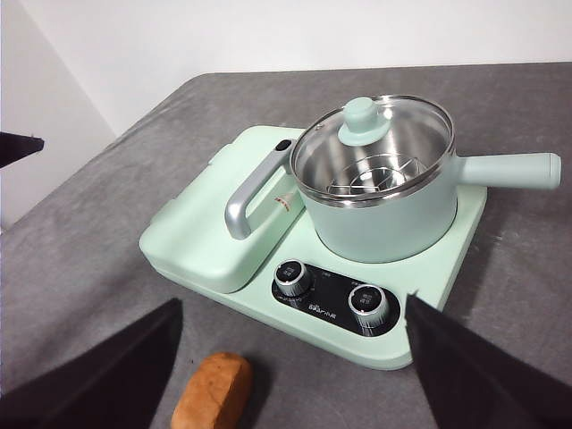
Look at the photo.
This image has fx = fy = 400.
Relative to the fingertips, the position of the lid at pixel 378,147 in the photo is higher.
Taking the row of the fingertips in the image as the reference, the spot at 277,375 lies below it.
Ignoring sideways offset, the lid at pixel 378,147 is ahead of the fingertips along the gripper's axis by 27.0 centimetres.
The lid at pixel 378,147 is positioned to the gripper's right.
